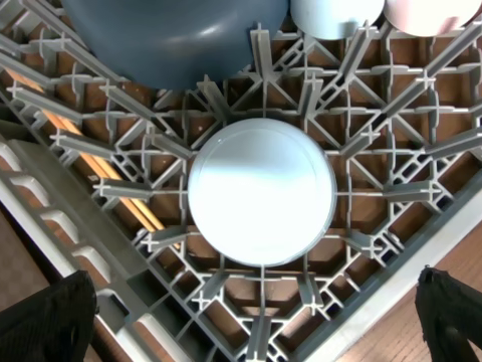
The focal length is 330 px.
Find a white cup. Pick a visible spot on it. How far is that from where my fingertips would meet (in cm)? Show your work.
Where the fingertips would meet: at (248, 299), depth ≈ 9.5 cm
White cup: at (328, 19), depth ≈ 24.8 cm
Forward = object depth - fingertip depth = 24.8 - 9.5 = 15.3 cm
Right of the fingertips ≈ 6.1 cm
Down from the fingertips ≈ -15.7 cm
Total distance = sqrt(forward^2 + right^2 + down^2) = sqrt(15.3^2 + 6.1^2 + (-15.7)^2) = 22.8 cm
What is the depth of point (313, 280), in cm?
29.0
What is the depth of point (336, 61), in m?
0.301
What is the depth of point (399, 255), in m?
0.282
